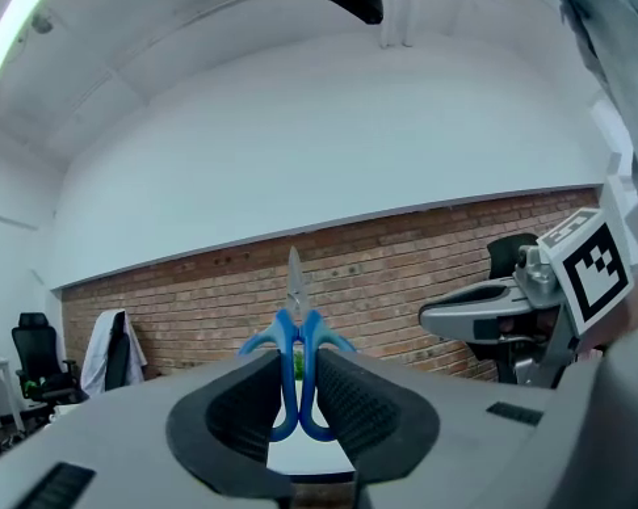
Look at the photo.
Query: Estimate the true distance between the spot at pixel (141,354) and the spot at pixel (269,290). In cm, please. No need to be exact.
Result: The segment joining the spot at pixel (141,354) and the spot at pixel (269,290) has a length of 108 cm.
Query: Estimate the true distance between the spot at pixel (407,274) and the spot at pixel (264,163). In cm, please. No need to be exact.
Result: The segment joining the spot at pixel (407,274) and the spot at pixel (264,163) has a length of 96 cm.
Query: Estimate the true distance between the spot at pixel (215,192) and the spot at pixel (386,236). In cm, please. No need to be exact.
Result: The segment joining the spot at pixel (215,192) and the spot at pixel (386,236) has a length of 96 cm.
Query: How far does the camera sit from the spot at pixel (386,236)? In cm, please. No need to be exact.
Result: The scene depth at the spot at pixel (386,236) is 103 cm.
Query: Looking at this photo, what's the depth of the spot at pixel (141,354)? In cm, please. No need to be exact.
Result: The spot at pixel (141,354) lies at roughly 97 cm from the camera.
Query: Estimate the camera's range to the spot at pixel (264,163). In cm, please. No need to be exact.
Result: The spot at pixel (264,163) lies at roughly 99 cm from the camera.
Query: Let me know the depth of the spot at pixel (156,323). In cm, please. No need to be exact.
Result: In camera coordinates, the spot at pixel (156,323) has a depth of 104 cm.
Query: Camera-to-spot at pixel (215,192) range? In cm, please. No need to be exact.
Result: The depth of the spot at pixel (215,192) is 99 cm.
